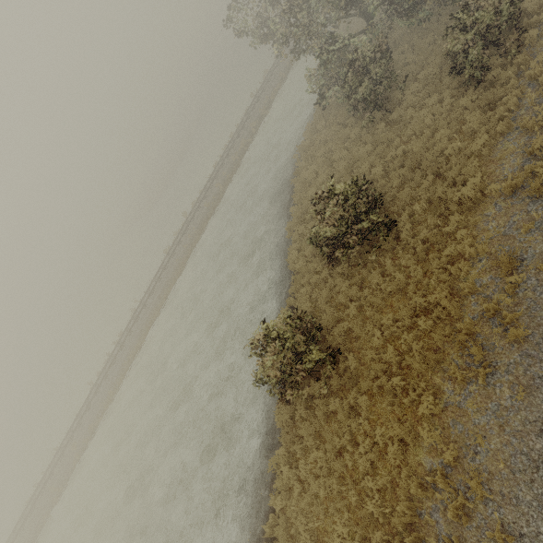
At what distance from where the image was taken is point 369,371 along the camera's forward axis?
31.1ft

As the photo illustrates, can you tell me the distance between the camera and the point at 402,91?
1506 cm

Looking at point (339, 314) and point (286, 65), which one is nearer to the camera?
point (339, 314)

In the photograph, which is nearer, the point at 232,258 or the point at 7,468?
the point at 232,258

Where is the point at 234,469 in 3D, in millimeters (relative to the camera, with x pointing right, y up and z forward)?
(-1518, -8140, 12118)

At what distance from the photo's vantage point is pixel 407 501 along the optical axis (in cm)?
678

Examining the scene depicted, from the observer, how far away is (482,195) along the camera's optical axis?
365 inches

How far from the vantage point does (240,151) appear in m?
32.0

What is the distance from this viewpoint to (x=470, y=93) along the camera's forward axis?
11.7 meters

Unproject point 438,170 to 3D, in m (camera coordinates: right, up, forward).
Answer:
(6.20, 3.77, 10.85)

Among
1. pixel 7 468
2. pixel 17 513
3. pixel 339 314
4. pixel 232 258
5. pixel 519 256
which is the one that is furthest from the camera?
pixel 7 468

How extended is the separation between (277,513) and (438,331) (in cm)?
781

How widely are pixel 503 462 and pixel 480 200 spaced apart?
7.42m

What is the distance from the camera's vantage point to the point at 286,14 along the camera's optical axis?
1414cm

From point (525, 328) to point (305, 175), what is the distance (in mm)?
14107

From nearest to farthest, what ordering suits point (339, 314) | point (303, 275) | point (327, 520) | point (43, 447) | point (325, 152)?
point (327, 520) < point (339, 314) < point (303, 275) < point (325, 152) < point (43, 447)

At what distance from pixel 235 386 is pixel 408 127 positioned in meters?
14.7

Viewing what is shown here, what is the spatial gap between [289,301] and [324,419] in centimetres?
537

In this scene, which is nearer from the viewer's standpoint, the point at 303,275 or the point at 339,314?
the point at 339,314

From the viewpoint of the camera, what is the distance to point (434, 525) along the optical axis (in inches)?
258
